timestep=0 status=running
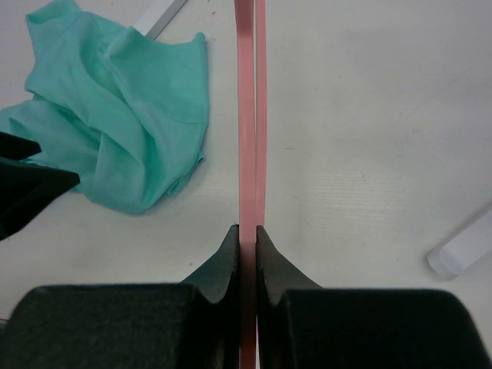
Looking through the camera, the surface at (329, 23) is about 41.3 centimetres away.
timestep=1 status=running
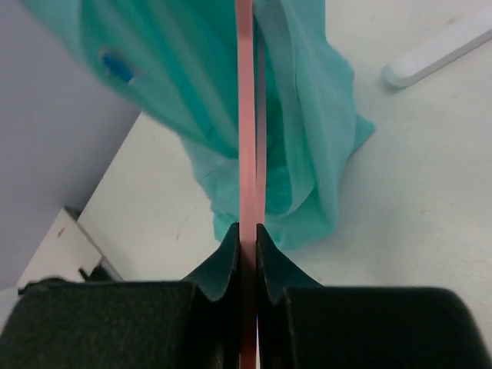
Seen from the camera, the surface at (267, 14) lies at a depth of 14.2 centimetres.
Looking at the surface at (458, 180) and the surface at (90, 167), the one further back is the surface at (90, 167).
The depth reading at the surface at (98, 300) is 3.4 centimetres.
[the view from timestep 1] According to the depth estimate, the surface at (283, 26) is 14.9 centimetres from the camera.
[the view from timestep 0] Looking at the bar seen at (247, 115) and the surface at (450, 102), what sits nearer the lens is the bar seen at (247, 115).
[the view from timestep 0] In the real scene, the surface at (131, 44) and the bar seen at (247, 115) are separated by 39.7 centimetres, point to point.
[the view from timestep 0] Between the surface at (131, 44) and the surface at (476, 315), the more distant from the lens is the surface at (131, 44).
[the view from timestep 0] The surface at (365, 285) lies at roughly 33.7 centimetres from the camera.
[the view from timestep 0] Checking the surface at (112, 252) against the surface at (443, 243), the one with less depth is the surface at (443, 243).
